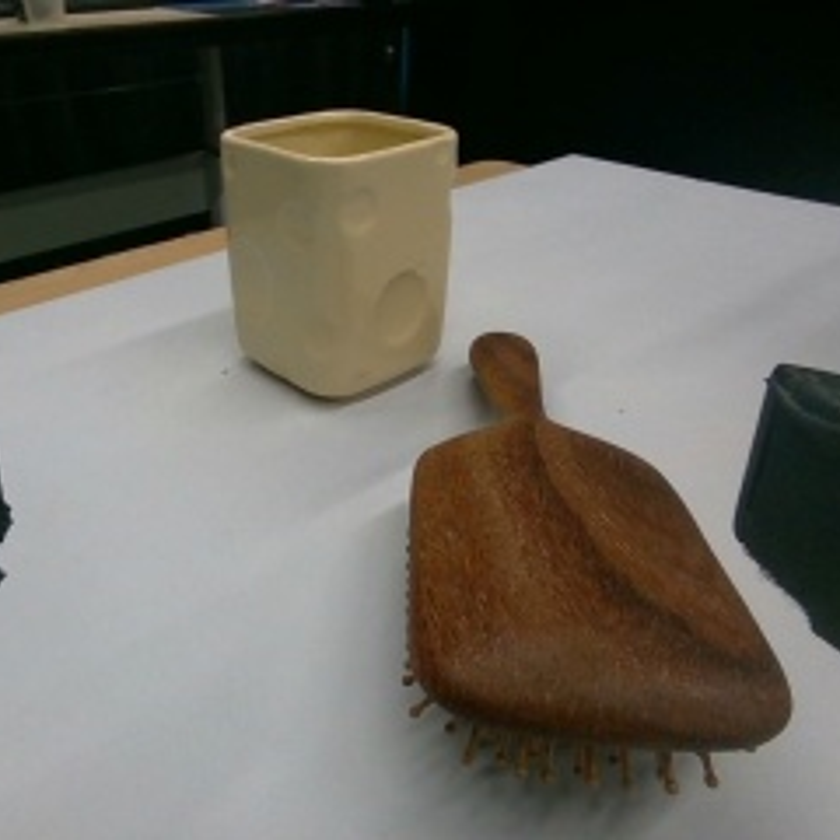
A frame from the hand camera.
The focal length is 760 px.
What's the range from the camera to the handle? No need to be exact.
0.33 m
Order the cream square cup near (x=337, y=176) and the brown wooden hairbrush by distance to the camera: which is closest?
the brown wooden hairbrush
Width across the cream square cup near (x=337, y=176), please. No need to be exact.
0.10 m
